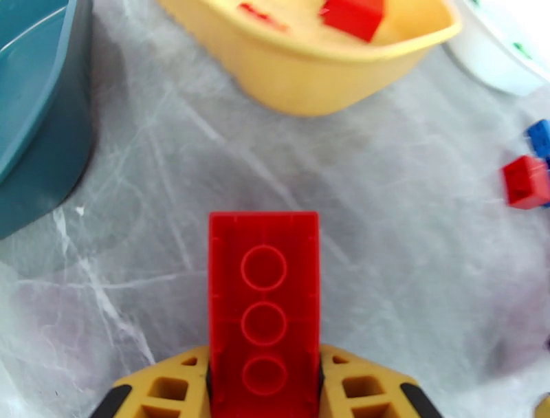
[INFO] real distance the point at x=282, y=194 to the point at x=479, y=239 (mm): 134
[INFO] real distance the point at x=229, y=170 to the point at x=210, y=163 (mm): 11
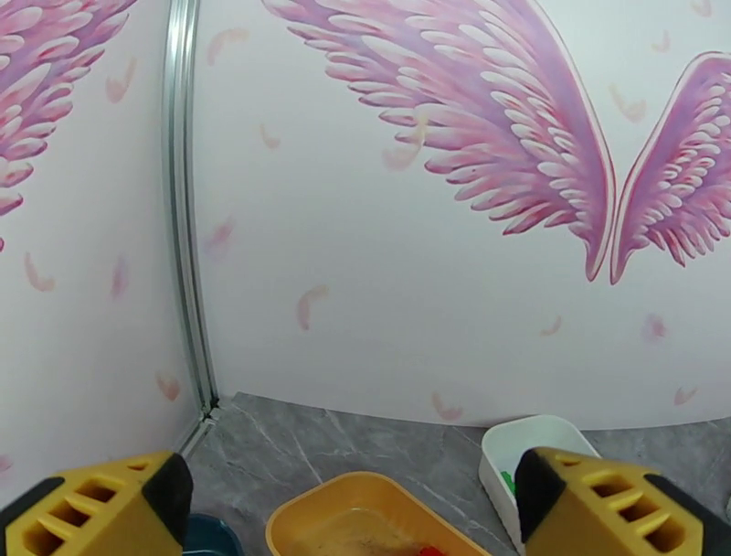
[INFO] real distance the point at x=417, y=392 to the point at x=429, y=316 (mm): 128
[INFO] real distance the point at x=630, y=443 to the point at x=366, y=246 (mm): 568
